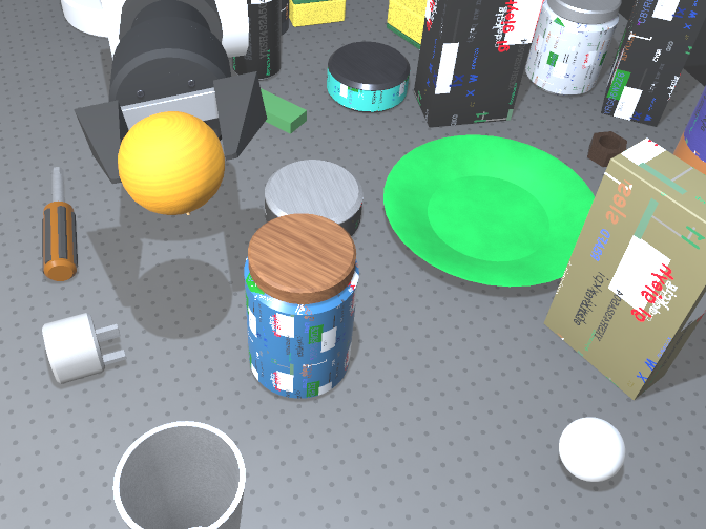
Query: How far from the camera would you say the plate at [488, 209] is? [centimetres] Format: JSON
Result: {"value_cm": 71.4}
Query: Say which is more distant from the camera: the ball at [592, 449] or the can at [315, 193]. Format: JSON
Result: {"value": "can"}
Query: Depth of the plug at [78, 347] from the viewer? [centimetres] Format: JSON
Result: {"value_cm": 54.2}
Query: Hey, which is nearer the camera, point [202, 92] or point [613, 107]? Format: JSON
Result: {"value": "point [202, 92]"}
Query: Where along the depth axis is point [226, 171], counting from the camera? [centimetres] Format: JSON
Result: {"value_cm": 73.2}
